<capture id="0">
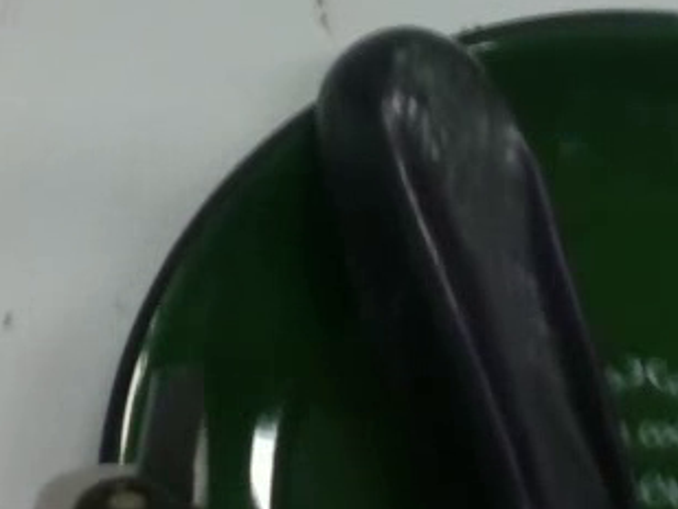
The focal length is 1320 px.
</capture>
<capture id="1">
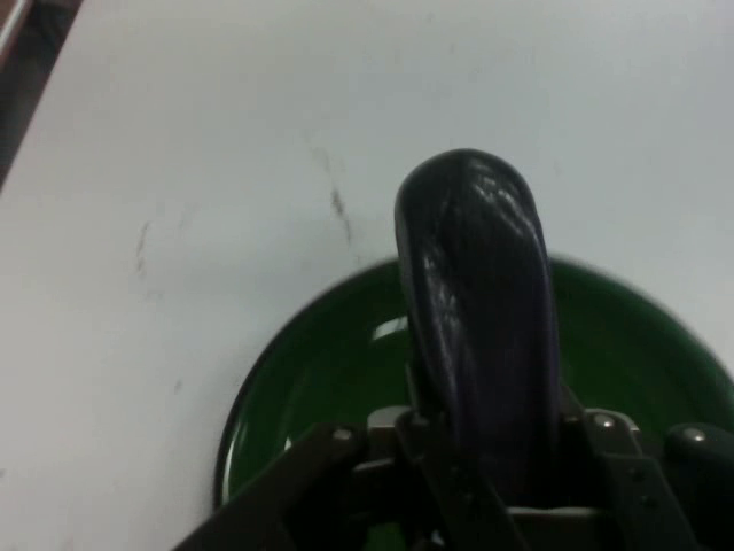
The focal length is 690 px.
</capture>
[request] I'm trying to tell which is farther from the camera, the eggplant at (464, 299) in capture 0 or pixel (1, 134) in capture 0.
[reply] Pixel (1, 134) in capture 0 is farther.
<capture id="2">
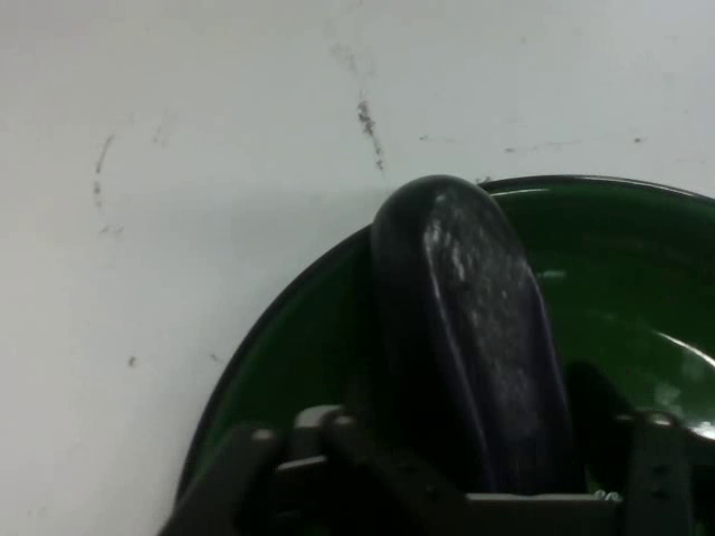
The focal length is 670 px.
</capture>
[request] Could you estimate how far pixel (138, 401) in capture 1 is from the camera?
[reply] I'd estimate 342mm.
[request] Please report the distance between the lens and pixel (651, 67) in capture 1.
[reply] About 416mm.
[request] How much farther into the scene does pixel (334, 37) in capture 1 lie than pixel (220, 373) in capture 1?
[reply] Roughly 114mm farther from the camera.
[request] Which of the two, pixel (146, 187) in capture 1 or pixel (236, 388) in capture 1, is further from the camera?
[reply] I'd go with pixel (146, 187) in capture 1.
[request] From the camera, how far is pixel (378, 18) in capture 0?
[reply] I'd say 363mm.
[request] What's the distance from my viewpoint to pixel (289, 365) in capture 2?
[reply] 217mm or so.
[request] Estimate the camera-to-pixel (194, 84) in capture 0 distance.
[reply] I'd say 363mm.
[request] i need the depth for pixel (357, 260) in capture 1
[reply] Looks like 368mm.
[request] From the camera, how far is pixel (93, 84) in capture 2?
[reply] I'd say 301mm.
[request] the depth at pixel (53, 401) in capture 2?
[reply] Looks like 234mm.
